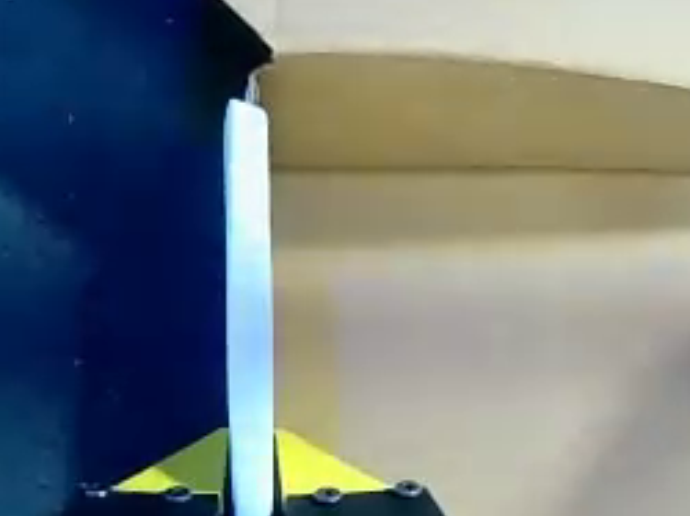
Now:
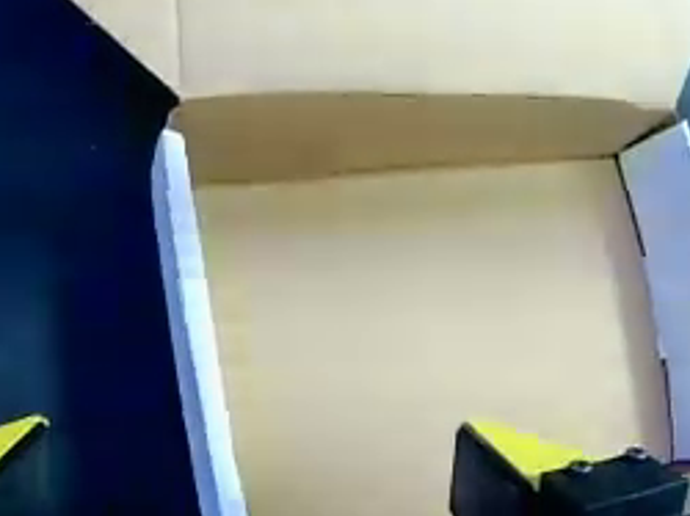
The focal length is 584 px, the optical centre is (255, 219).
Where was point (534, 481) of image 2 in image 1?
on the gripper
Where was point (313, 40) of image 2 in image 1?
out of view
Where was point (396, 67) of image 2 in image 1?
[562, 27]
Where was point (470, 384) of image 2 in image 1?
[590, 462]
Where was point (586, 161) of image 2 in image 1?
out of view
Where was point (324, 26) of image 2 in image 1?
out of view
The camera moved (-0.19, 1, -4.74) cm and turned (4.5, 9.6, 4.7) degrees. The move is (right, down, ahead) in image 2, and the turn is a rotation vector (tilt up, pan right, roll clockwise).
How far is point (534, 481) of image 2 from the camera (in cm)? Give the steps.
In image 1: it moves with the camera, so can't triangulate
Estimated depth ≈ 7.3 cm
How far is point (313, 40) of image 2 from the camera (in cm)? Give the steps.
In image 1: out of view, so can't triangulate
Estimated depth ≈ 13.3 cm
